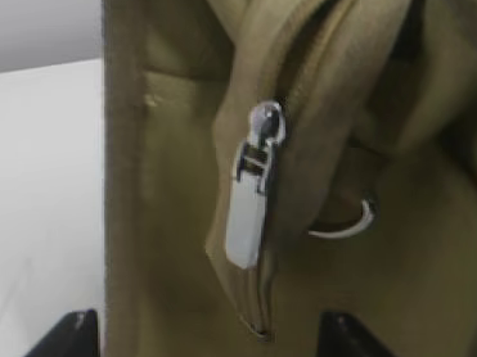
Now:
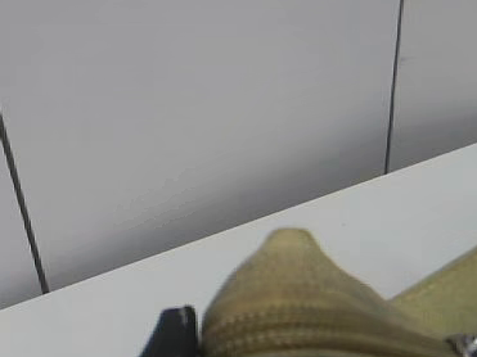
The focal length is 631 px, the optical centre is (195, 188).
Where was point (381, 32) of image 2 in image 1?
out of view
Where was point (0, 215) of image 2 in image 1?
out of view
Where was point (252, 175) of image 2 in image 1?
hidden
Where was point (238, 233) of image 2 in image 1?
hidden
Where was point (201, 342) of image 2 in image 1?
on the gripper
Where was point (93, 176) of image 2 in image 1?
out of view
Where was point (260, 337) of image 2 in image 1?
moved
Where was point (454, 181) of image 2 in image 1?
hidden
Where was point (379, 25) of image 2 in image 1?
out of view
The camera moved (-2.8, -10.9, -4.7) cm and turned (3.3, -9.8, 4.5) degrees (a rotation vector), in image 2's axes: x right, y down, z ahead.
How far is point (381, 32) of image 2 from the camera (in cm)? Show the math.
Same point in image 1: out of view, so can't triangulate
Depth: about 58.7 cm
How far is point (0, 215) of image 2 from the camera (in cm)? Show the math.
Same point in image 1: out of view, so can't triangulate
Depth: about 48.4 cm
